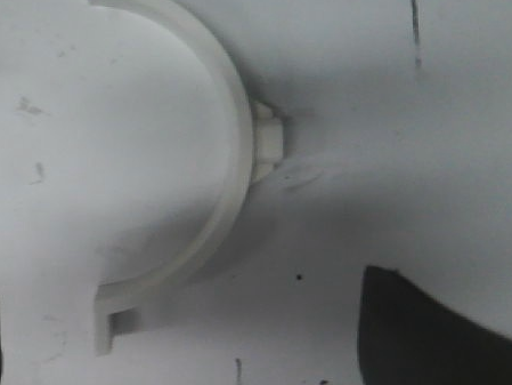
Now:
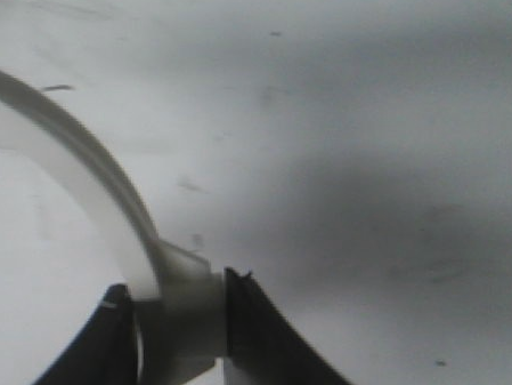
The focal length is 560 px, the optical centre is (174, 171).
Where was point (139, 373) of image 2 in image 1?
on the gripper
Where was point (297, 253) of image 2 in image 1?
[151, 168]
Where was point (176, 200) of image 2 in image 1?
[15, 122]
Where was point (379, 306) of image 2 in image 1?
[239, 216]
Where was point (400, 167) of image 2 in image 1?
[245, 68]
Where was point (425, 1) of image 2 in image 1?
out of view
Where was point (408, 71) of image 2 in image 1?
out of view
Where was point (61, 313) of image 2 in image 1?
out of view
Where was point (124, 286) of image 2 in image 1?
on the gripper
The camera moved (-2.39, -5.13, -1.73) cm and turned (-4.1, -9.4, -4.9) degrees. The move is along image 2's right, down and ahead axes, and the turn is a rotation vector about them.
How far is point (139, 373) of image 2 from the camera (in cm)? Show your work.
Same point in image 1: it moves with the camera, so can't triangulate
Depth ≈ 10.7 cm
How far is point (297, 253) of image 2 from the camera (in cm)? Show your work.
Same point in image 1: (151, 168)
Lens distortion: small
Corrected for the turn = (151, 168) rotated by (4.1, 9.4, 4.9) degrees = (245, 130)
Disparity in y = 130 - 253 = -123 px
Pixels from centre = 130 - 171 = -41 px
Depth = (focal length · move down - pixels from centre · move ahead) / disparity = (560 · (-5.13) - (-41) · (-1.73)) / (-123) = (-2872.8 - 70.93) / (-123) = -2943.73 / (-123) = 23.9 cm
